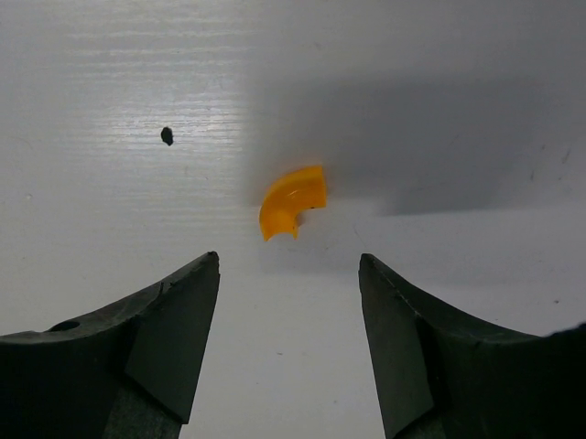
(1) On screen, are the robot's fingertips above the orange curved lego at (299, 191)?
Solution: no
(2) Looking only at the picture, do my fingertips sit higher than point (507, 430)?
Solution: yes
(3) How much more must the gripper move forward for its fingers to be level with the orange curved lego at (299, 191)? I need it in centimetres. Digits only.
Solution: 2.8
